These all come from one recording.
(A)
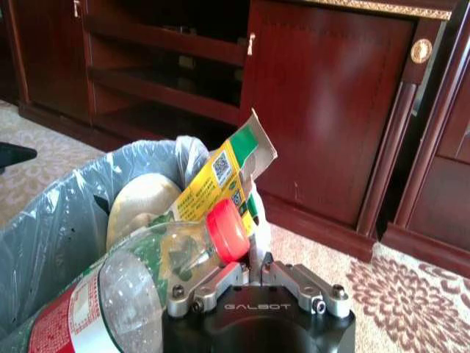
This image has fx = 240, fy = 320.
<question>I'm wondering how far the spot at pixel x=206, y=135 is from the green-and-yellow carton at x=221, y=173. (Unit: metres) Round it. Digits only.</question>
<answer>0.80</answer>
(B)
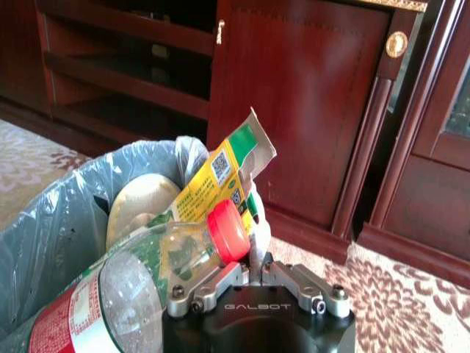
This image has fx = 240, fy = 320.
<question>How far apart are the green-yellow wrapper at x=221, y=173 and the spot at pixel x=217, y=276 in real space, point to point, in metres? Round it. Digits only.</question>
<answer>0.09</answer>
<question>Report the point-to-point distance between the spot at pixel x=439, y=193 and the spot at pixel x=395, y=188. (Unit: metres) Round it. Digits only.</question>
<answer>0.12</answer>
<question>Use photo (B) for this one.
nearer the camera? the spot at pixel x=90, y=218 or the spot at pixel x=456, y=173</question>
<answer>spot at pixel x=90, y=218</answer>
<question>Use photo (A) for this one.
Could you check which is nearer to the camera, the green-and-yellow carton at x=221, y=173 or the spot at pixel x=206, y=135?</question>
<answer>green-and-yellow carton at x=221, y=173</answer>
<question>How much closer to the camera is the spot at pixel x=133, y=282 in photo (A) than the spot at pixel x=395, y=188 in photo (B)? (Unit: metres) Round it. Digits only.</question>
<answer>0.63</answer>
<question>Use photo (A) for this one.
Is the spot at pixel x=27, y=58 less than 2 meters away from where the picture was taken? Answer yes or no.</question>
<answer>yes</answer>
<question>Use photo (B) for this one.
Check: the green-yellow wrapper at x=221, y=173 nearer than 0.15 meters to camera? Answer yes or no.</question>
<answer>no</answer>
